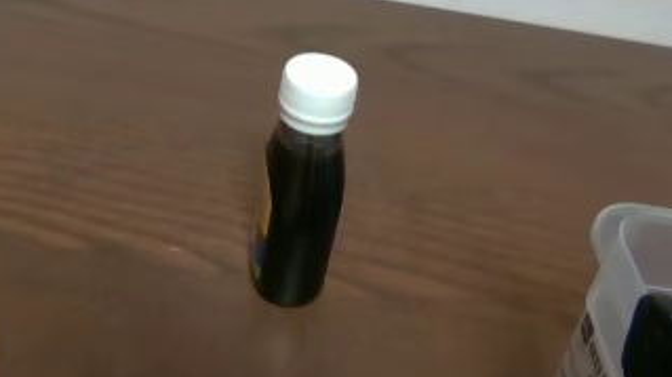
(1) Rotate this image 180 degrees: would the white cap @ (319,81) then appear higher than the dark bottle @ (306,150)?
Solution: No.
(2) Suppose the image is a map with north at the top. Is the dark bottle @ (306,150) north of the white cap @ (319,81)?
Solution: No.
